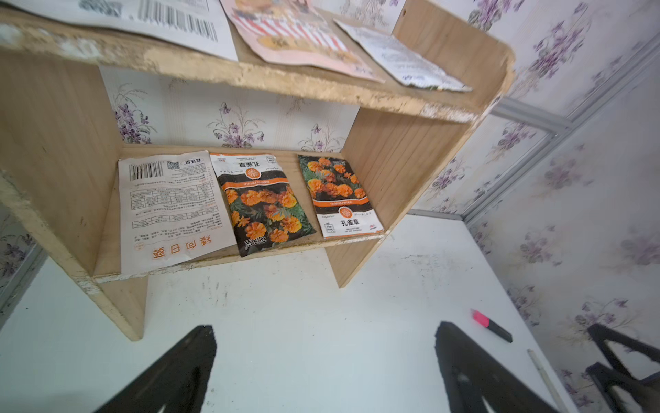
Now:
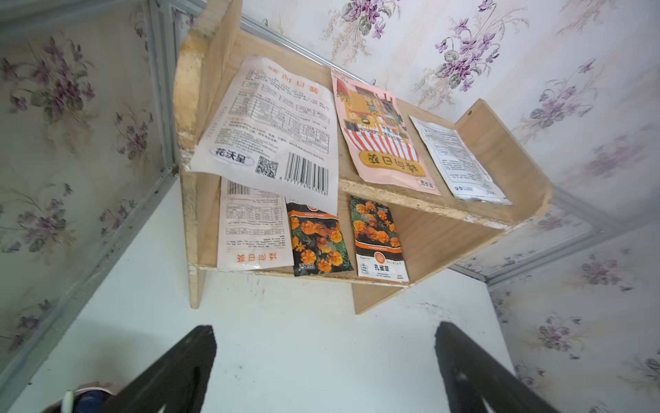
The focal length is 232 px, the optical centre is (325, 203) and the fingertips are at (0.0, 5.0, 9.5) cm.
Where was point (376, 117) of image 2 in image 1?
[283, 9]
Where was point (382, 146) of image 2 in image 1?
[293, 32]
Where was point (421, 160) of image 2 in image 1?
[353, 53]
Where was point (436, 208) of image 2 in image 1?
[383, 99]
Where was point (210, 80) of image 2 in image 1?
out of view
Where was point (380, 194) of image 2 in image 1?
[297, 84]
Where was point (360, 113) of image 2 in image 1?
[259, 6]
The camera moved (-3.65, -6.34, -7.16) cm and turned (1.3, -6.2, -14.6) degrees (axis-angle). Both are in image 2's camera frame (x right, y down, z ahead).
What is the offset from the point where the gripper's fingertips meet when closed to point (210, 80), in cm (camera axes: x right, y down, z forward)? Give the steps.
In image 1: out of view, so can't triangulate
Depth: about 17.0 cm
Right of the camera: about -8.5 cm
Down from the camera: about -8.5 cm
From the fingertips = (right, down, depth) - fingertips = (-8.5, -8.5, 17.0) - (0.0, 5.0, 9.5) = (-8.5, -13.5, 7.5) cm
Between the fingers? no
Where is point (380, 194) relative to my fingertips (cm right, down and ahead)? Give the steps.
In image 1: (297, 84)
Lens distortion: small
Corrected for the turn = (297, 84) rotated by (-1.3, 6.2, 14.6) degrees = (352, 91)
Parallax in y = 91 - 194 = -103 px
Pixels from centre = 91 - 203 = -112 px
Depth = (focal length * move down - pixels from centre * move ahead) / parallax = (232 * (-6.34) - (-112) * (-7.16)) / (-103) = (-1470.88 - 801.92) / (-103) = -2272.8 / (-103) = 22.1 cm
Right of the camera = (x - centre x) * depth / focal length = (380 - 325) * 22.1 / 232 = 5.2 cm
Down from the camera = (y - centre y) * depth / focal length = (194 - 203) * 22.1 / 232 = -0.9 cm
From the fingertips = (right, down, depth) - fingertips = (5.2, -0.9, 22.1) - (0.0, 5.0, 9.5) = (5.2, -5.9, 12.6) cm
Between the fingers? no
